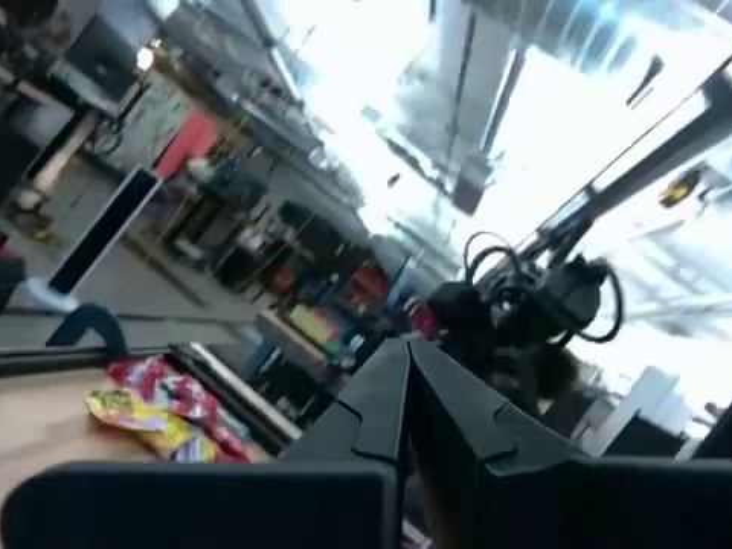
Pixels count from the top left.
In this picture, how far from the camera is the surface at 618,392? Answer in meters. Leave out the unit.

4.16

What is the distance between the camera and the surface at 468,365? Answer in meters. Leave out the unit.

0.49

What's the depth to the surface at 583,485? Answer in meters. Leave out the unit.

0.04

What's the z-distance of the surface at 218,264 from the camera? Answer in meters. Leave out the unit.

5.11

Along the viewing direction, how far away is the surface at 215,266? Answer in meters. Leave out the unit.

5.12

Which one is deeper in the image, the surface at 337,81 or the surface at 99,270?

surface at 337,81

